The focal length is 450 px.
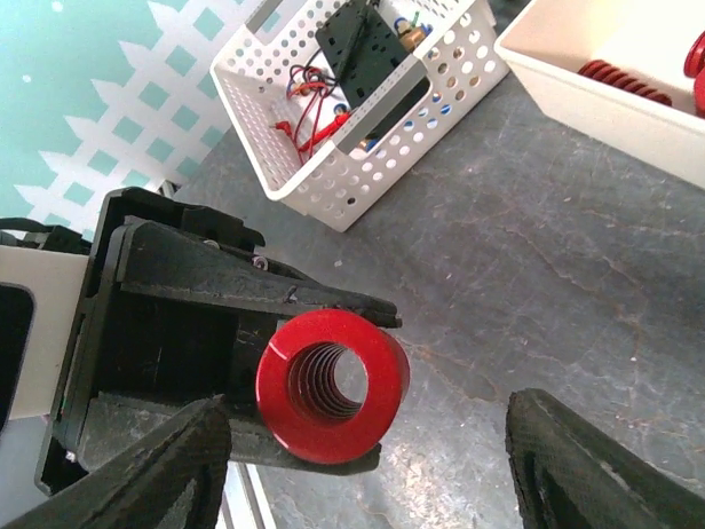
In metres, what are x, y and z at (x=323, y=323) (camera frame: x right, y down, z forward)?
(-0.006, 0.012, 0.089)

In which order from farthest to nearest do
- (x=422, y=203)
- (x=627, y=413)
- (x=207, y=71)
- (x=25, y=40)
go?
(x=207, y=71)
(x=25, y=40)
(x=422, y=203)
(x=627, y=413)

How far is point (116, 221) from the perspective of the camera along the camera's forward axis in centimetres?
15.3

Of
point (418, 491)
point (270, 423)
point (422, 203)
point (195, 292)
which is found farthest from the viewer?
point (422, 203)

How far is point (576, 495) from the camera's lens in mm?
63

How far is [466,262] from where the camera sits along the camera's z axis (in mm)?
300

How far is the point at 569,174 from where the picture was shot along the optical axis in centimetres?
27.9

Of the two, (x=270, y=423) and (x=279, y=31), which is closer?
(x=270, y=423)

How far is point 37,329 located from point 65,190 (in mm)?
564

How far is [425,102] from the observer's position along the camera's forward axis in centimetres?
31.8

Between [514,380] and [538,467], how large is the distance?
18.8 centimetres

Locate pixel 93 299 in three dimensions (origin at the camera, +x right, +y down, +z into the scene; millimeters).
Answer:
(-82, 11, 140)

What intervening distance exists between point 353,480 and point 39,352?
0.213m

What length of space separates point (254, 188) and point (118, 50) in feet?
0.826

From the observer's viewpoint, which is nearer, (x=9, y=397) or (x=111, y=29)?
(x=9, y=397)

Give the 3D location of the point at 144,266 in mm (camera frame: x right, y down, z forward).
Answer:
(-63, 1, 135)

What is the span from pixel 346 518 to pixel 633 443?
175 millimetres

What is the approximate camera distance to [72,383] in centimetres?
13.5

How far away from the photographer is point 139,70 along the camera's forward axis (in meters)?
0.558

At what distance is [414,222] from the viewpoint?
33.9cm

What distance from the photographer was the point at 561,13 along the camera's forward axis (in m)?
0.267

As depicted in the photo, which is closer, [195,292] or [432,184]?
[195,292]

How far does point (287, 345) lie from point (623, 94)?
20.2cm
